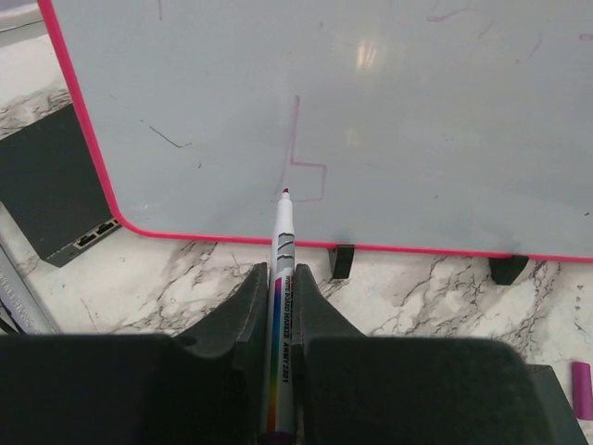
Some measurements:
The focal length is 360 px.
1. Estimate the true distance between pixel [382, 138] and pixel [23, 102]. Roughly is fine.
Approximately 302 millimetres
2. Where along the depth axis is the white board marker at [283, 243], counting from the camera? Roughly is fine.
Approximately 156 millimetres
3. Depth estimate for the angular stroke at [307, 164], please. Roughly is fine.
Approximately 226 millimetres
